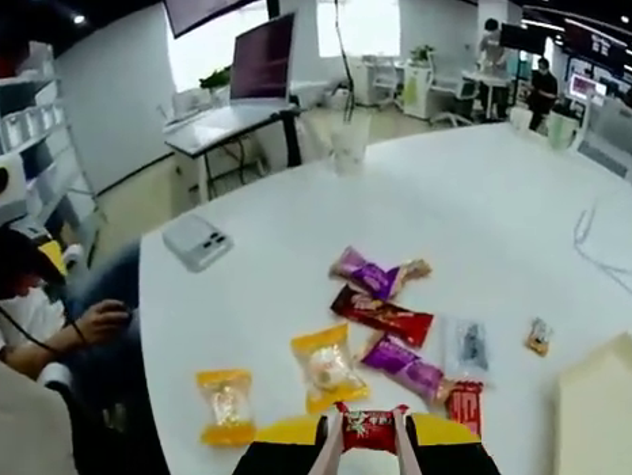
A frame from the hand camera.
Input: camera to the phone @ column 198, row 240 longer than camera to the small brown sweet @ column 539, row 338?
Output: yes
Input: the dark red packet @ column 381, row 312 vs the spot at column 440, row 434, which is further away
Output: the dark red packet @ column 381, row 312
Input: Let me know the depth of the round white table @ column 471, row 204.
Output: 40.3cm
